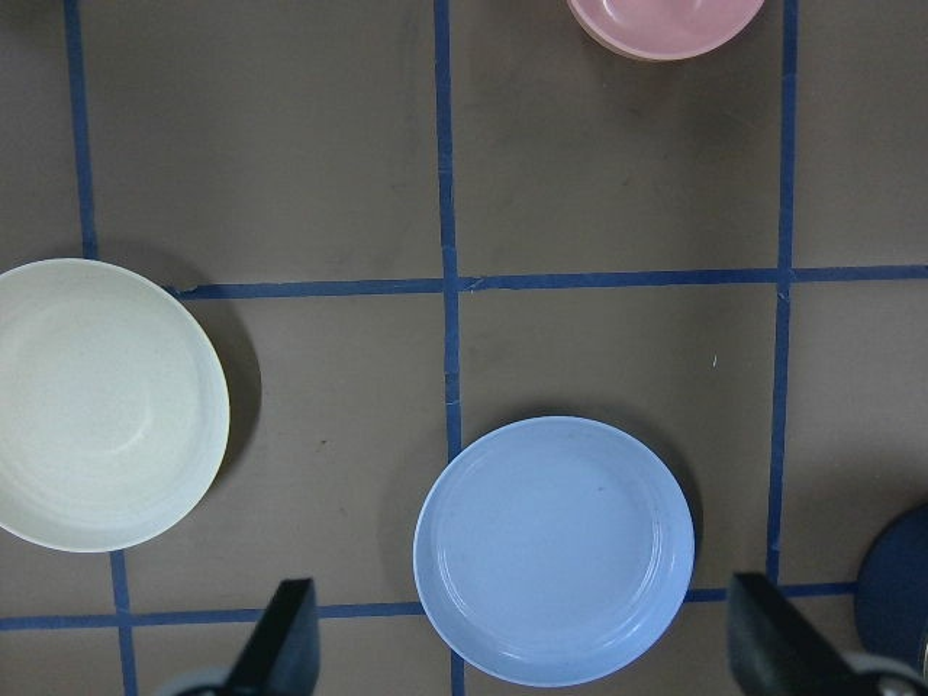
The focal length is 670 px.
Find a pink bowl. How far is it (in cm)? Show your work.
Position in the image: (653, 29)
Opposite edges: (586, 30), (741, 30)
Apparent size = 741 - 586 = 155 px
Real size: about 9.6 cm
Distance from the camera = focal length * real size / apparent size = 670 * 9.6 / 155 = 41.5 cm
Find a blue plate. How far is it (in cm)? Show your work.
Position in the image: (553, 547)
Opposite edges: (413, 551), (693, 551)
Apparent size = 693 - 413 = 280 px
Real size: about 20.0 cm
Distance from the camera = focal length * real size / apparent size = 670 * 20.0 / 280 = 47.9 cm
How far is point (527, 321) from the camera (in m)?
0.483
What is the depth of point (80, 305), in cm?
46.0
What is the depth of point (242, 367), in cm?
47.9
